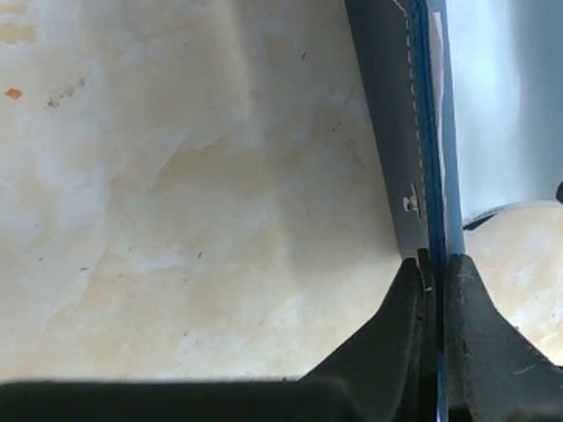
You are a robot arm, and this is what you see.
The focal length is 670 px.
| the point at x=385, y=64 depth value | 0.177 metres |
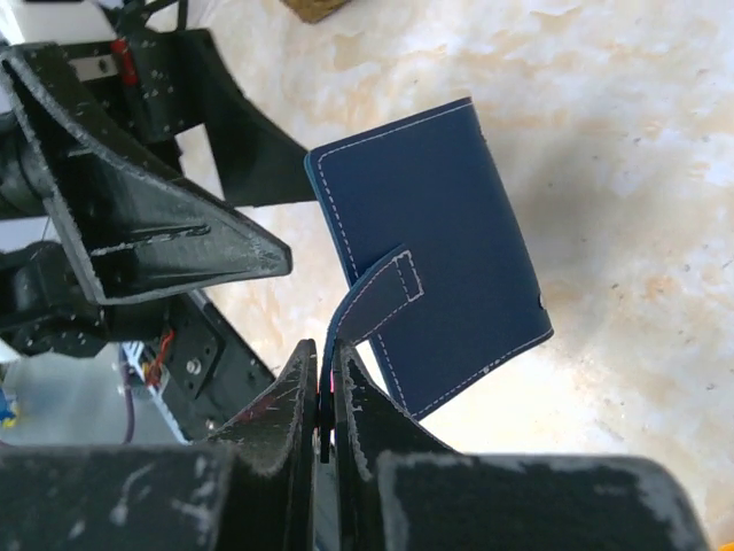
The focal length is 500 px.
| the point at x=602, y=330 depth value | 0.260 metres |
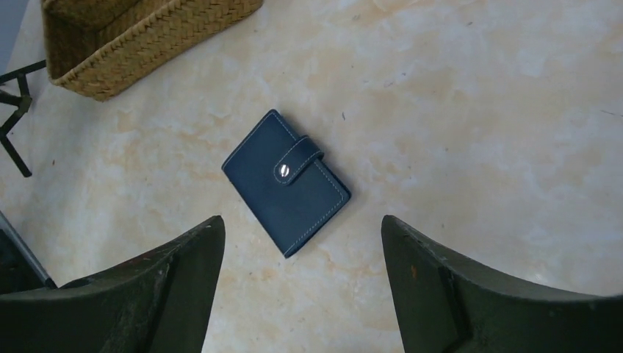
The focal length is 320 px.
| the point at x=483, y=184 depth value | 0.214 metres |
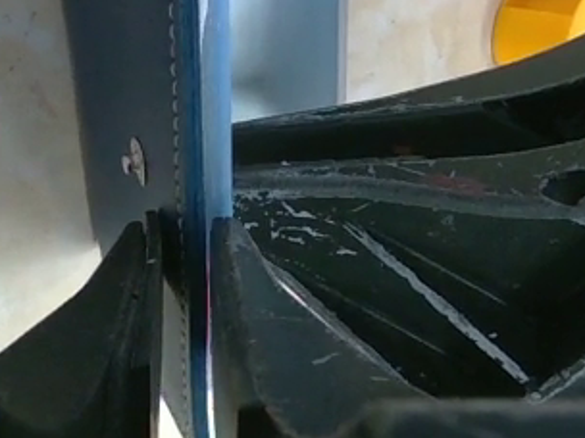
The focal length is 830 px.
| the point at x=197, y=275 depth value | 0.140 metres |
